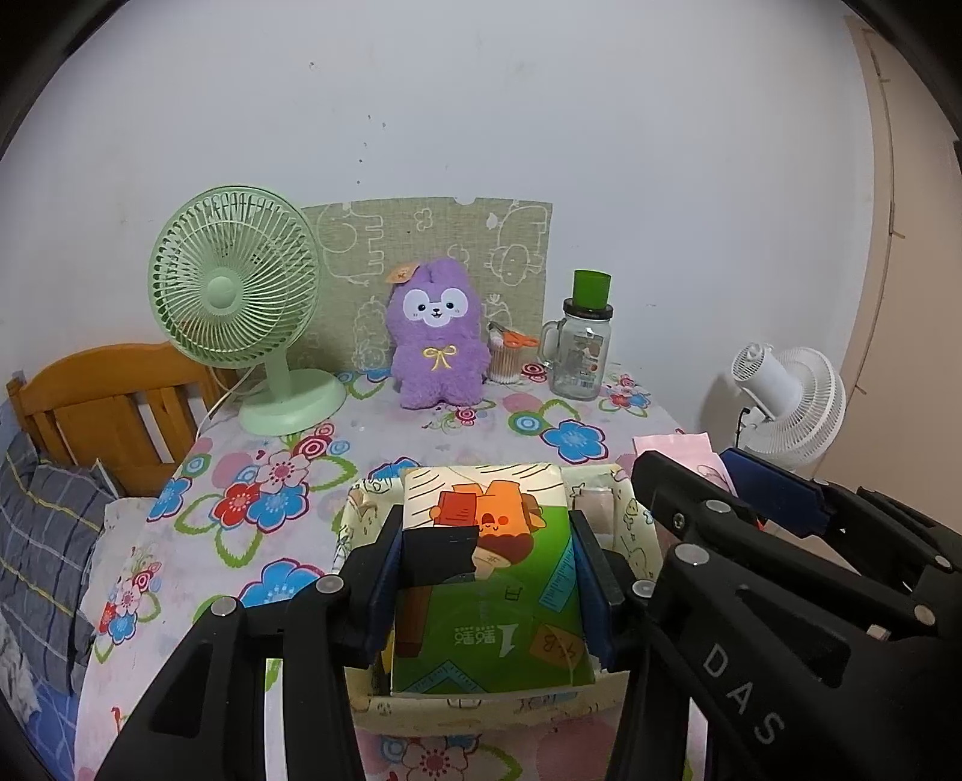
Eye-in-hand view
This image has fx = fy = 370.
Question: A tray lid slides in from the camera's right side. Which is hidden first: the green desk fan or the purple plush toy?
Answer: The purple plush toy.

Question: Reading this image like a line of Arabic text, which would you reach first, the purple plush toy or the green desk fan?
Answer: The purple plush toy.

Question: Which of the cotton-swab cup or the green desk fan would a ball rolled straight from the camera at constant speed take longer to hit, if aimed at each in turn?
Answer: The cotton-swab cup.

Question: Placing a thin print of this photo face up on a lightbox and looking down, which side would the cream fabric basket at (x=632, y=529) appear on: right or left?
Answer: Right.

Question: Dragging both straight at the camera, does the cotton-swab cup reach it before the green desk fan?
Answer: No.

